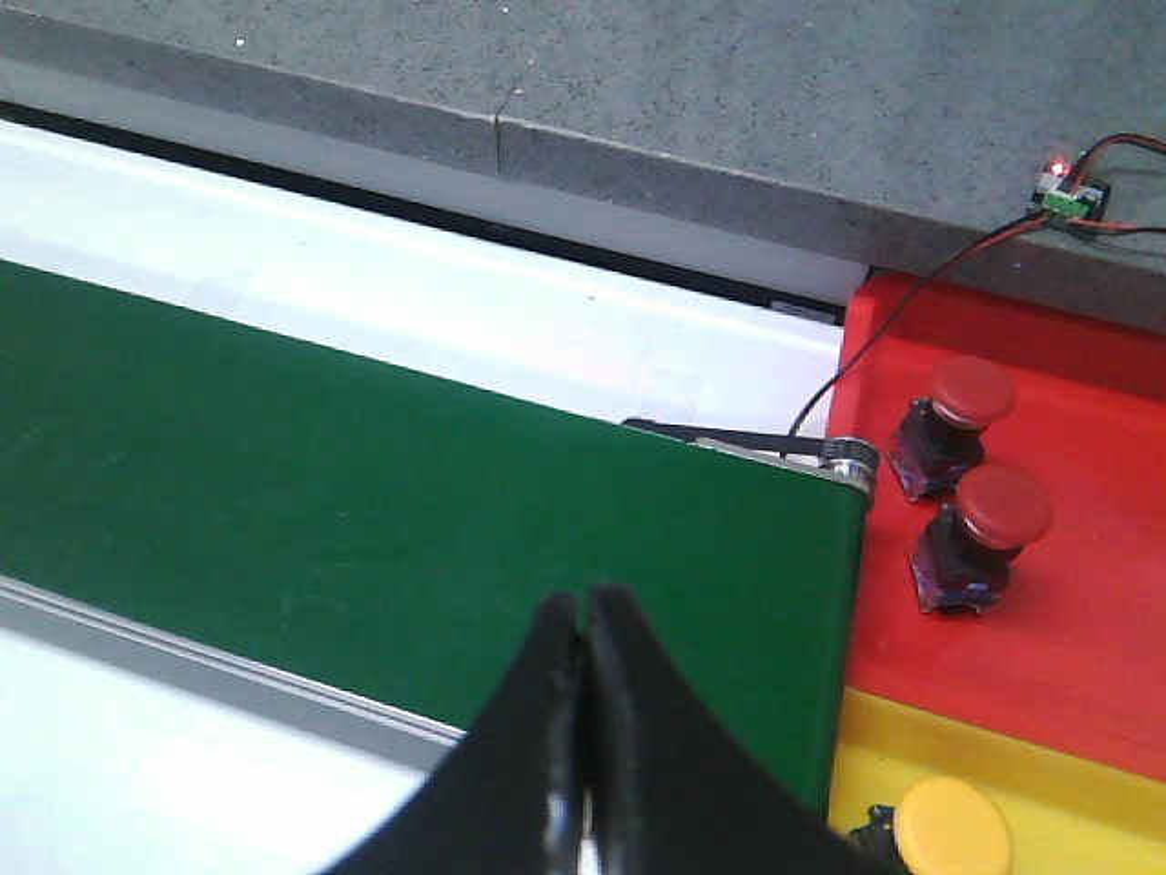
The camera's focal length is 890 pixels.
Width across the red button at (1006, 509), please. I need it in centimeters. I'd put it at 3.5 cm.
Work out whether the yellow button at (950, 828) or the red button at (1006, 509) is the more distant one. The red button is the farther one.
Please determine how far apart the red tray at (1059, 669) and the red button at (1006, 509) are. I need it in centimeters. Close to 9.3 cm.
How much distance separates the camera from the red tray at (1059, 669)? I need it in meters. Approximately 0.404 m.
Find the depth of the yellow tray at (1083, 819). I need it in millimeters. Maybe 364 mm.
